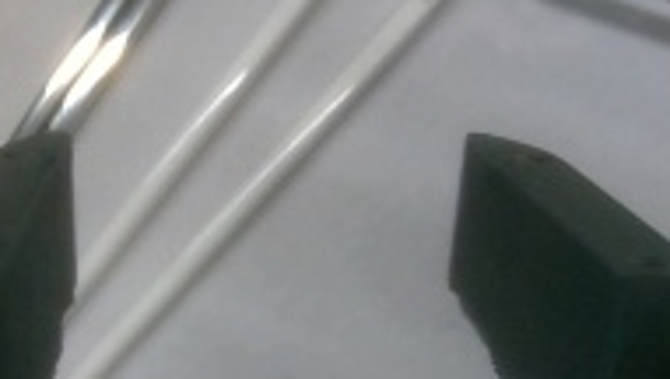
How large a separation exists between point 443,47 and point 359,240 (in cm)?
5.5

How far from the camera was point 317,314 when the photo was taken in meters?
0.175

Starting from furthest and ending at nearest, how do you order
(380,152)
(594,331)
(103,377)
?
(380,152), (103,377), (594,331)

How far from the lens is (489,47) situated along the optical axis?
19.9 centimetres

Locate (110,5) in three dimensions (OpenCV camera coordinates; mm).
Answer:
(-61, -50, 198)

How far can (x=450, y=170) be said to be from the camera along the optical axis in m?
0.188

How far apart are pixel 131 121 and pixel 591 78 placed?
0.113 m

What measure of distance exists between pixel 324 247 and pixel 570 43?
0.263 ft

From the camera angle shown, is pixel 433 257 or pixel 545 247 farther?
pixel 433 257

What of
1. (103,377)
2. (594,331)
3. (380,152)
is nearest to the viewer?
(594,331)

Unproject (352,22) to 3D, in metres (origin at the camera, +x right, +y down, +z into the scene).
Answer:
(0.004, -0.043, 0.200)

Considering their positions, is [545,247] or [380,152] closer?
[545,247]

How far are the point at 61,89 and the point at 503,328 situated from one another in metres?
0.137

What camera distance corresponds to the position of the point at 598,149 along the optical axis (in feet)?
0.626

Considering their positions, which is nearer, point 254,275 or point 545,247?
point 545,247

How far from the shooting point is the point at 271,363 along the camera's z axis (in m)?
0.171

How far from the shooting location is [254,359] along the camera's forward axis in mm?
171

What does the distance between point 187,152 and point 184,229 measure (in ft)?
0.064

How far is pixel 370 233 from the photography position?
0.182 m

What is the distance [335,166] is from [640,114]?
73 millimetres

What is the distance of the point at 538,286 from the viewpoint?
0.088 m

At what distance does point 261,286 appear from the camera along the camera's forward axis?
6.95 inches

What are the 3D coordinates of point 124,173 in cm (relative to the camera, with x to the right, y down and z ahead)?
(-5.2, -0.4, 18.4)
